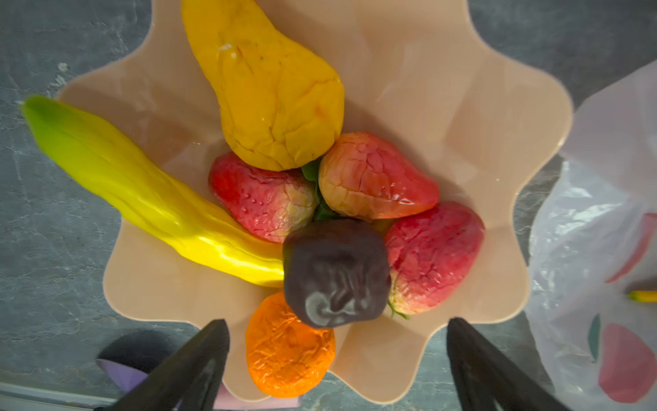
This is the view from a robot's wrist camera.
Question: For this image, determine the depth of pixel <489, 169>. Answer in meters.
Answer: 0.13 m from the camera.

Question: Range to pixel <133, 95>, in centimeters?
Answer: Approximately 12 cm.

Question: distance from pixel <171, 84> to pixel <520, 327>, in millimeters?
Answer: Close to 332 mm.

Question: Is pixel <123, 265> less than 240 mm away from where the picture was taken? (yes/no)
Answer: Yes

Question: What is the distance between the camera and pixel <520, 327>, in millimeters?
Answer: Close to 218 mm.

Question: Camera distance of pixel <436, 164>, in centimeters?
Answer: Pixel <436, 164> sits about 16 cm away.

